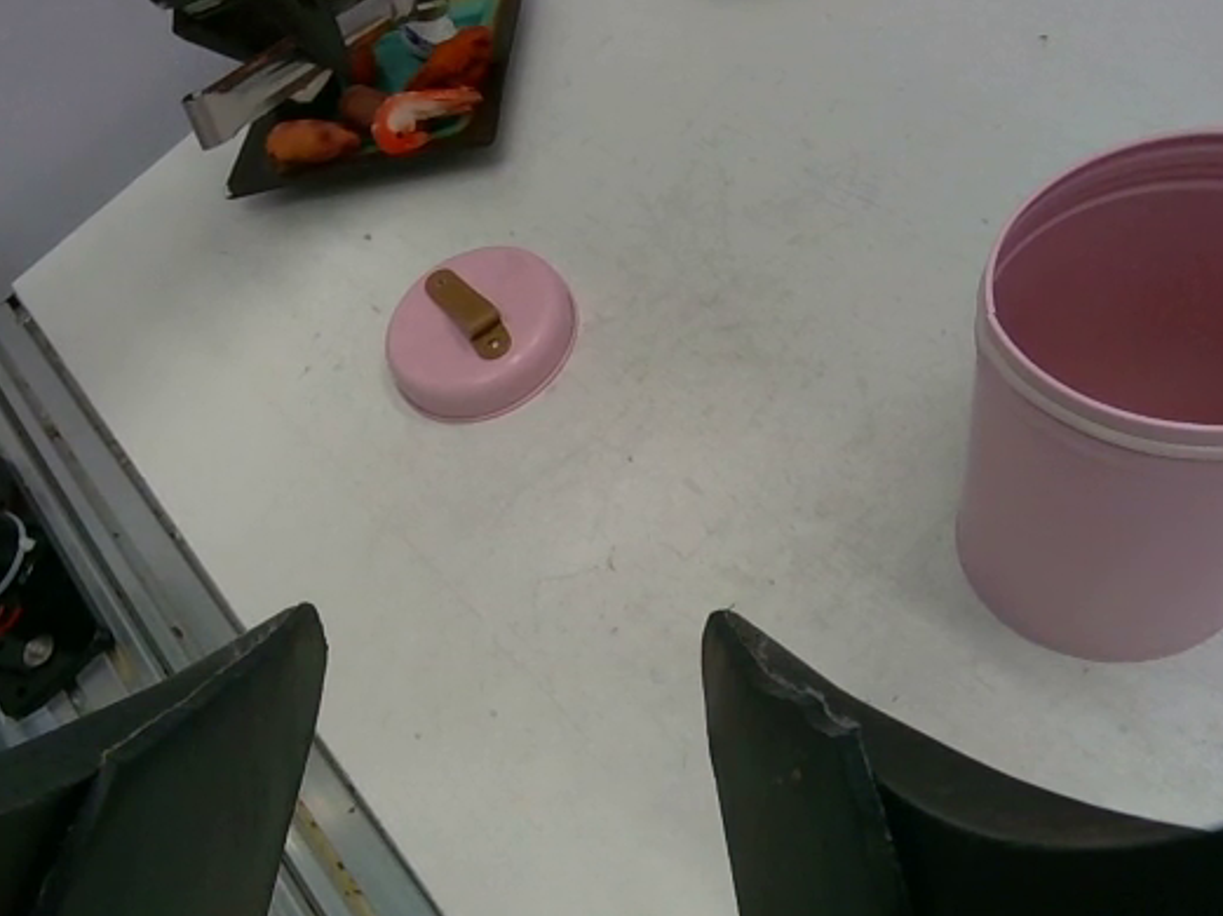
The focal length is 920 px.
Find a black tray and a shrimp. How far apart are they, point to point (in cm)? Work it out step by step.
Black tray: pixel (254, 174), depth ≈ 63.6 cm
Shrimp: pixel (395, 128), depth ≈ 59.6 cm
Gap in the image plane ≈ 10.6 cm
Depth gap = 63.6 − 59.6 = 4.0 cm
Straight-line distance = √(gap in the image plane² + depth gap²) = √(10.6² + 4.0²) = 11.3 cm
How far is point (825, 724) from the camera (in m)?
0.096
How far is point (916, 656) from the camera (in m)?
0.368
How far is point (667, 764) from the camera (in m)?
0.380
